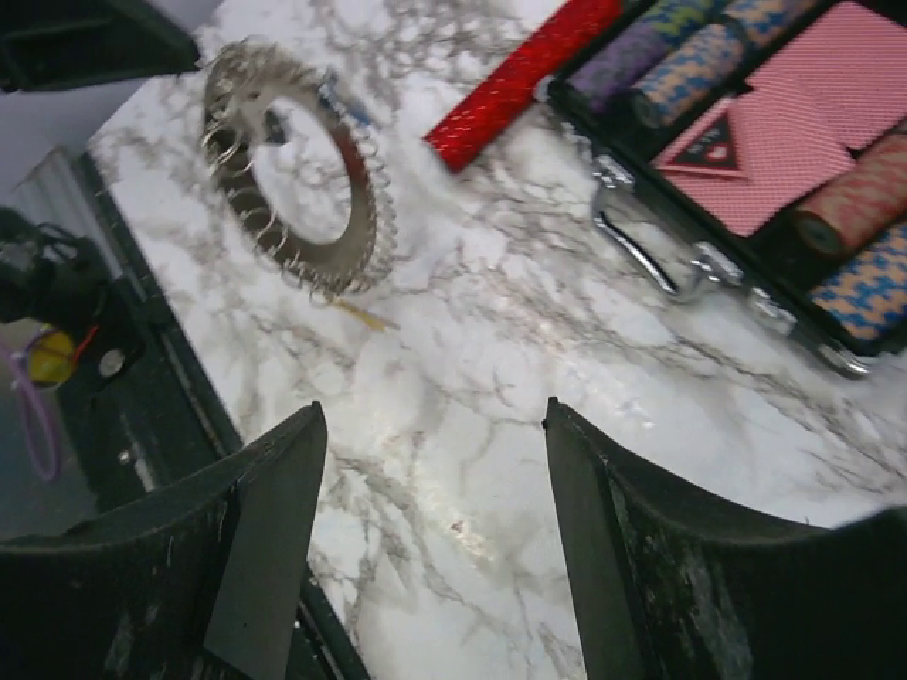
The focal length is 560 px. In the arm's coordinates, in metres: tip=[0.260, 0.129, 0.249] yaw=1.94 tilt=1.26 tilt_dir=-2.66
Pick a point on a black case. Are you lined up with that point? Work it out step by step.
Black case: pixel (763, 265)
Spot straight below the gripper: (576, 498)
Offset right in the picture ≈ 0.126 m
Offset up in the picture ≈ 0.120 m
Picture right, in the arm's axes = (cos(yaw), sin(yaw)) = (cos(1.94), sin(1.94)) = (-0.361, 0.933)
Picture up, in the arm's axes = (-sin(yaw), cos(yaw)) = (-0.933, -0.361)
Move = offset right * picture right + offset up * picture up = 0.126 * (-0.361, 0.933) + 0.120 * (-0.933, -0.361) = (-0.157, 0.074) m
Goal = tip + move = (0.260, 0.129) + (-0.157, 0.074) = (0.103, 0.203) m
Length of the move = sqrt((-0.157)^2 + 0.074^2) = 0.174 m
Lined up (within 0.02 m)? 0.174 >= 0.02, so no
